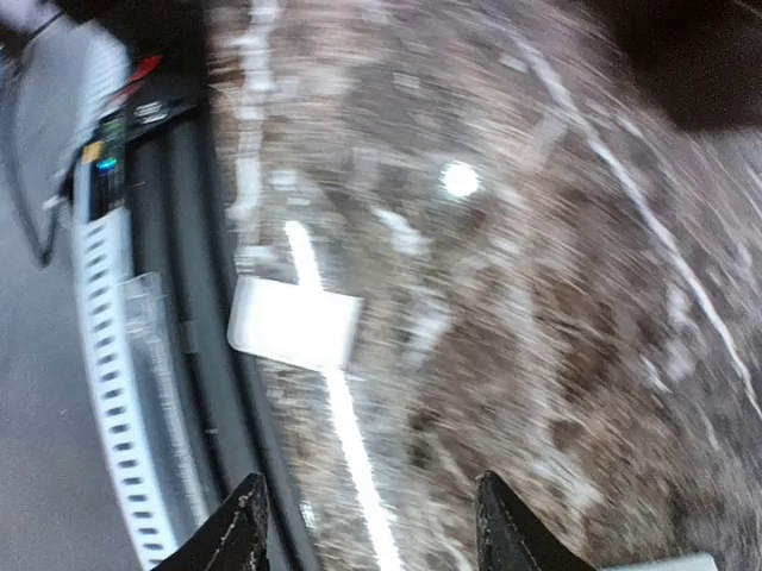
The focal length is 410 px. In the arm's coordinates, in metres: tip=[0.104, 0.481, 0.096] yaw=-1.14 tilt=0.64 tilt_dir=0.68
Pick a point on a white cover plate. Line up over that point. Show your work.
White cover plate: at (294, 324)
Spot straight below the gripper: (406, 432)
Gap right in the picture ≈ -0.053 m
Gap up in the picture ≈ 0.051 m
Picture right, in the arm's axes = (cos(yaw), sin(yaw)) = (cos(-1.14), sin(-1.14)) = (0.418, -0.909)
Picture up, in the arm's axes = (-sin(yaw), cos(yaw)) = (0.909, 0.418)
Move = gap right × picture right + gap up × picture up = -0.053 × (0.418, -0.909) + 0.051 × (0.909, 0.418) = (0.024, 0.069) m
New position = tip + move = (0.104, 0.481) + (0.024, 0.069) = (0.128, 0.550) m
Length of the move = √(0.024² + 0.069²) = 0.073 m
Lined up already (within 0.02 m)? 0.073 ≥ 0.02, so no
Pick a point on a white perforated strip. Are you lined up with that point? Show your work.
White perforated strip: at (113, 357)
Spot straight below the gripper: (406, 432)
Gap right in the picture ≈ -0.175 m
Gap up in the picture ≈ 0.030 m
Picture right, in the arm's axes = (cos(yaw), sin(yaw)) = (cos(-1.14), sin(-1.14)) = (0.418, -0.909)
Picture up, in the arm's axes = (-sin(yaw), cos(yaw)) = (0.909, 0.418)
Move = gap right × picture right + gap up × picture up = -0.175 × (0.418, -0.909) + 0.030 × (0.909, 0.418) = (-0.046, 0.172) m
New position = tip + move = (0.104, 0.481) + (-0.046, 0.172) = (0.058, 0.653) m
Length of the move = √((-0.046)² + 0.172²) = 0.178 m
Lined up (within 0.02 m)? 0.178 ≥ 0.02, so no
